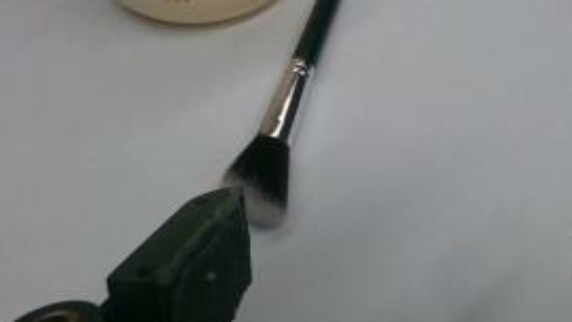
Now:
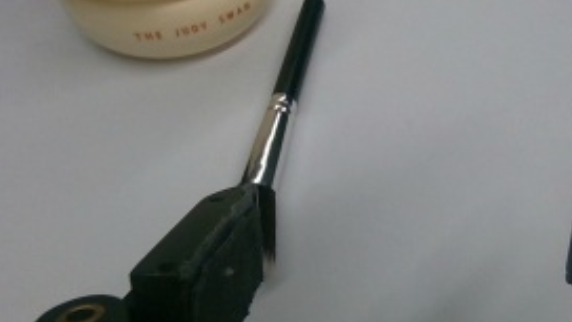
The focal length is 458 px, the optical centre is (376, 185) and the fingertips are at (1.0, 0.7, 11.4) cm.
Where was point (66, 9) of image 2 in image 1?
out of view
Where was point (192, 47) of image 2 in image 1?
[216, 13]
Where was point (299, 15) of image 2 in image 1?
out of view
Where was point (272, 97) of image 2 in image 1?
[290, 62]
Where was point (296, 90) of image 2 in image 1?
[314, 57]
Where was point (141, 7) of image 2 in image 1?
out of view
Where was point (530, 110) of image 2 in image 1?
[542, 102]
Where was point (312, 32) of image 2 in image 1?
[333, 5]
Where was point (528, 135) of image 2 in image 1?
[539, 127]
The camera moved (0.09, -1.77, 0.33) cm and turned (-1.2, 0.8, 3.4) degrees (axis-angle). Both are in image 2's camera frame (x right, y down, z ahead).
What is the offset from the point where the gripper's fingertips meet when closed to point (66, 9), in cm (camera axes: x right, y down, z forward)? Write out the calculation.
Same point in image 1: out of view, so can't triangulate
Depth: about 20.4 cm
Right of the camera: about -14.0 cm
Down from the camera: about -7.9 cm
From the fingertips = (right, down, depth) - fingertips = (-14.0, -7.9, 20.4) - (1.0, 0.7, 11.4) = (-15.0, -8.6, 9.0) cm
Between the fingers? no
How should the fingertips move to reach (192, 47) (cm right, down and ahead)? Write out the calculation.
Same point in image 1: (216, 13)
Lens distortion: small
Without the rotation = (216, 13) rotated by (1.2, -0.8, -3.4) degrees = (197, 11)
Shift in y = 11 - 47 = -36 px
Pixels from centre = 11 - 185 = -174 px
Depth = (focal length * move down - pixels from centre * move ahead) / shift = (458 * (-1.77) - (-174) * 0.33) / (-36) = (-810.66 - (-57.42)) / (-36) = -753.24 / (-36) = 20.9 cm
Right of the camera = (x - centre x) * depth / focal length = (192 - 376) * 20.9 / 458 = -8.4 cm
Down from the camera = (y - centre y) * depth / focal length = (47 - 185) * 20.9 / 458 = -6.3 cm
From the fingertips = (right, down, depth) - fingertips = (-8.4, -6.3, 20.9) - (1.0, 0.7, 11.4) = (-9.4, -7.0, 9.5) cm
Between the fingers? no
